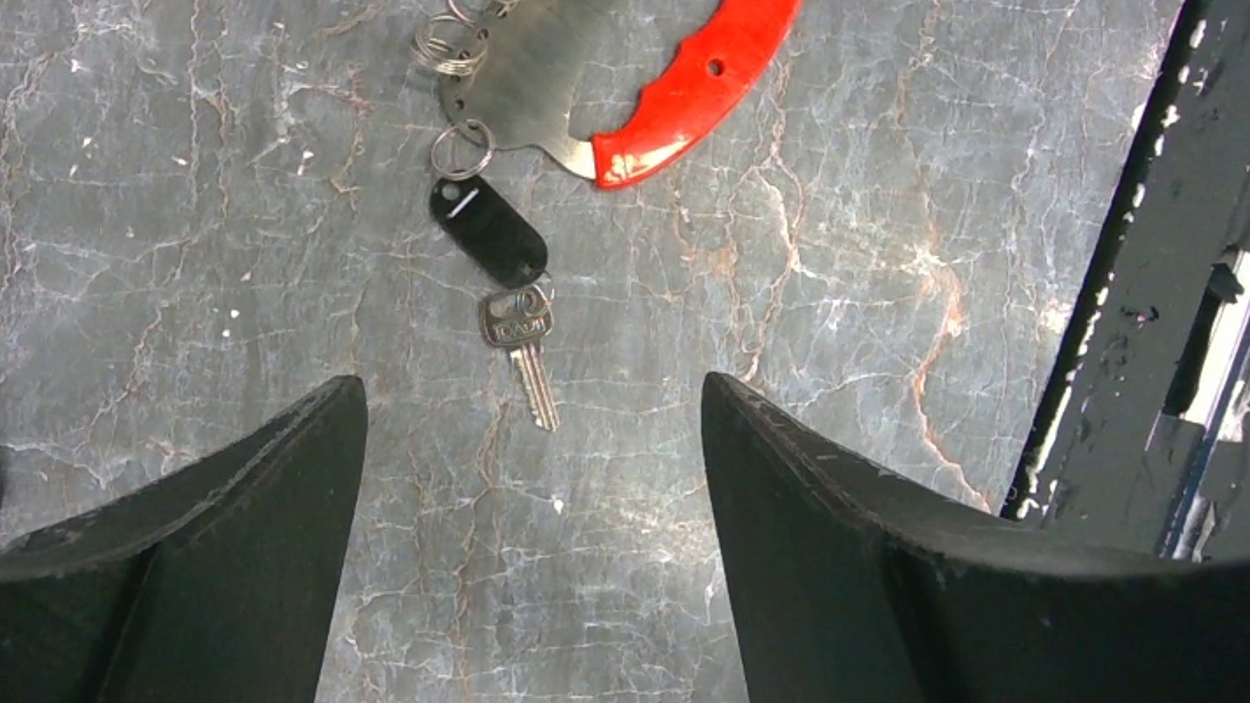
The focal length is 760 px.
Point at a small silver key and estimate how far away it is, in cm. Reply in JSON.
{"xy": [519, 309], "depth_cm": 26.9}
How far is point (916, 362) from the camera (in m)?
0.281
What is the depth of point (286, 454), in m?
0.103
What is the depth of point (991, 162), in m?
0.283
